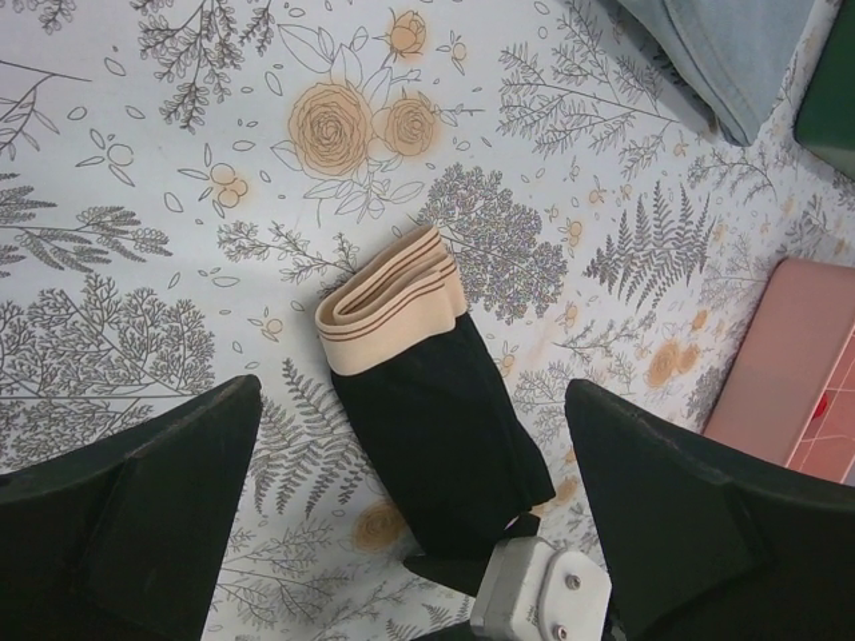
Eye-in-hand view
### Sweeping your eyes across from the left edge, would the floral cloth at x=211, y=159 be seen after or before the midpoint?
Before

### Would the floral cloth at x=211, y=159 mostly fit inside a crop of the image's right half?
No

